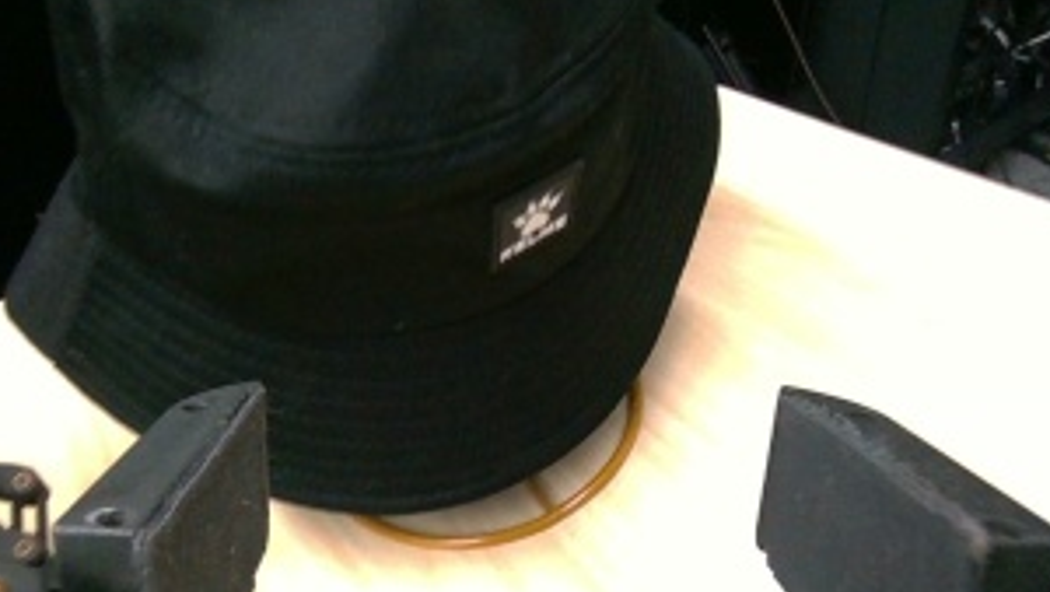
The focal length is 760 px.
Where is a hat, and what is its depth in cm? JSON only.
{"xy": [372, 218], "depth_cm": 19.5}
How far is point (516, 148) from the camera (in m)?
0.19
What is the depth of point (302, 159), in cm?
18.1
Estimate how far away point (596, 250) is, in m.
0.27
